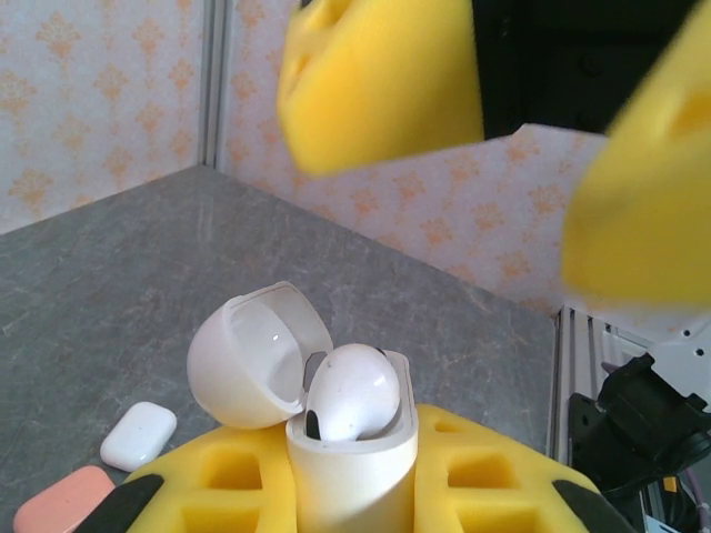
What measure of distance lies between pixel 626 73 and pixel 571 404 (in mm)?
531

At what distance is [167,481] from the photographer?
6.7 centimetres

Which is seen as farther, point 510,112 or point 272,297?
point 510,112

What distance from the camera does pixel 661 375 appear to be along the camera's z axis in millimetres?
383

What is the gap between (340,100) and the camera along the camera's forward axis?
8.6 cm

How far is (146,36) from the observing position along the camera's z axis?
2.163 ft

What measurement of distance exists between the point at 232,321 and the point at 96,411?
403mm

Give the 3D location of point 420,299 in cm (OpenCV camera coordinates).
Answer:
(10.5, 4.7, 65.3)

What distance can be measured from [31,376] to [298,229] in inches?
16.83

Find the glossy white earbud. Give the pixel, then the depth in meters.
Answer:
[353, 391], 0.068 meters

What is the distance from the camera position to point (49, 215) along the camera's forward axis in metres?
0.624

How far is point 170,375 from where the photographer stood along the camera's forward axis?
1.449 ft

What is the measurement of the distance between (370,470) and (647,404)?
42.2cm

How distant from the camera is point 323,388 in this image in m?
0.069

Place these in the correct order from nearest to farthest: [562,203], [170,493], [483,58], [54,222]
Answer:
[170,493], [483,58], [54,222], [562,203]

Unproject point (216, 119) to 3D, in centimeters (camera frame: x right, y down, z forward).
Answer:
(-25.8, -28.5, 83.7)

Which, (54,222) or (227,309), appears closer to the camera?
(227,309)

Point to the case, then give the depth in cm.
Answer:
[351,466], 6.2 cm

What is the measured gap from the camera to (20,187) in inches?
22.77
